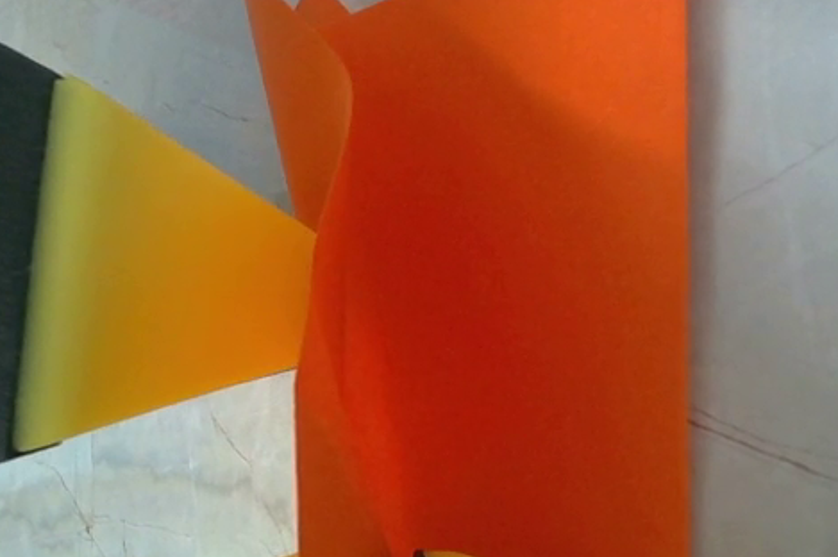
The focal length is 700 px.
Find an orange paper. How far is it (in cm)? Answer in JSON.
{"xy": [481, 127], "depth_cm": 9.8}
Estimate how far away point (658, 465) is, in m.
0.08
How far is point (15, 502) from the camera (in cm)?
21.5
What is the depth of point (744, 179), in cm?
7.6
